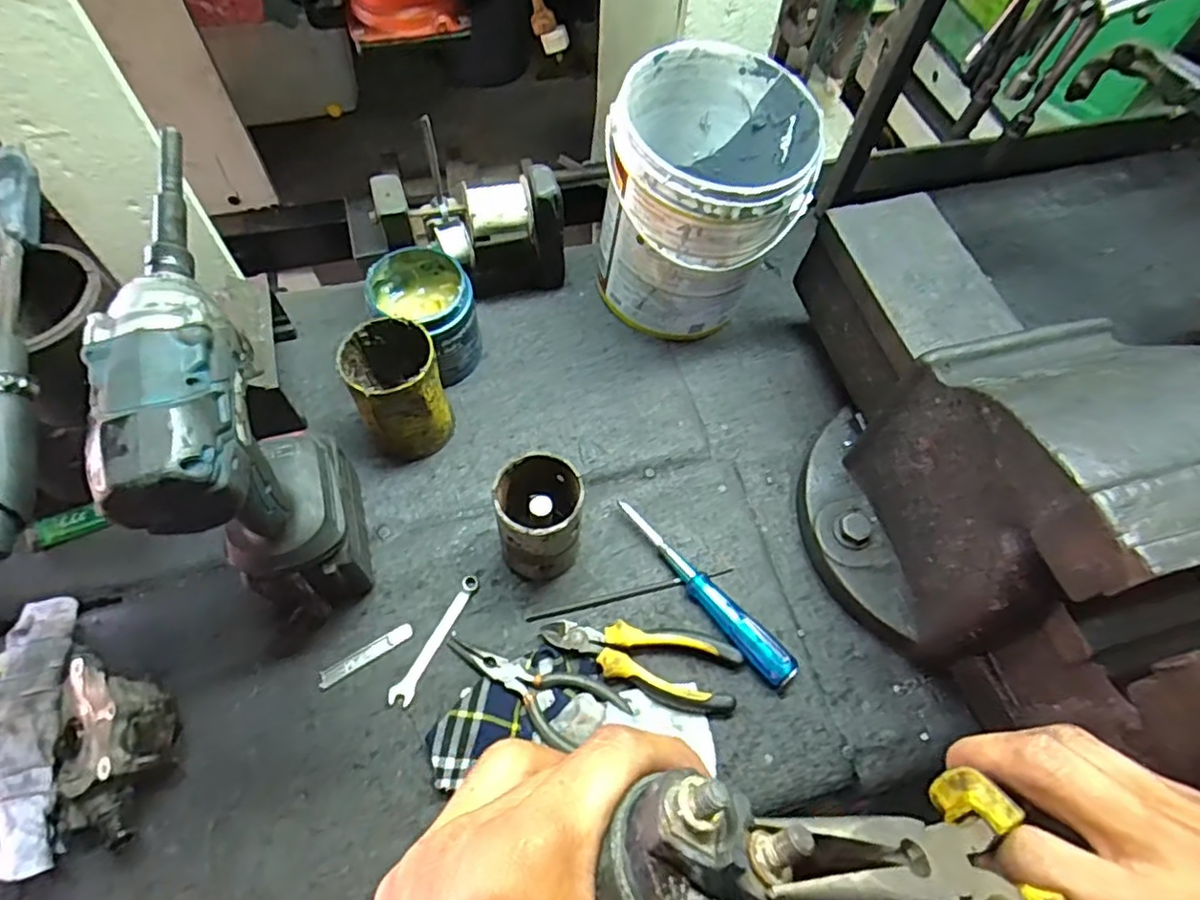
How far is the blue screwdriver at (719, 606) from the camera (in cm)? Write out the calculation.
Opposite edges: (618, 504), (792, 679)
Actual size parallel to the image plane ≈ 20.5 cm
Size in pixels = √((792 - 618)² + (679 - 504)²) = 247 px
Focal length ≈ 660 px
Distance from the camera = focal length × actual size / size in pixels = 660 × 20.5 / 247 = 54.8 cm
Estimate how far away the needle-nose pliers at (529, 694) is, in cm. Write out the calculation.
Opposite edges: (451, 649), (630, 704)
Actual size parallel to the image plane ≈ 14.3 cm
Size in pixels = √((630 - 451)² + (704 - 649)²) = 187 px
Distance from the camera = focal length × actual size / size in pixels = 660 × 14.3 / 187 = 50.5 cm
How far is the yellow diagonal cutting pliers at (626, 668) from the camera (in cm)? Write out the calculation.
Opposite edges: (547, 624), (741, 666)
Actual size parallel to the image plane ≈ 15.6 cm
Size in pixels = √((741 - 547)² + (666 - 624)²) = 198 px
Distance from the camera = focal length × actual size / size in pixels = 660 × 15.6 / 198 = 52.0 cm
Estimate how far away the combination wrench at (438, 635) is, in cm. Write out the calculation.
Opposite edges: (471, 575), (394, 705)
Actual size parallel to the image plane ≈ 12.1 cm
Size in pixels = √((471 - 394)² + (705 - 575)²) = 151 px
Distance from the camera = focal length × actual size / size in pixels = 660 × 12.1 / 151 = 52.9 cm
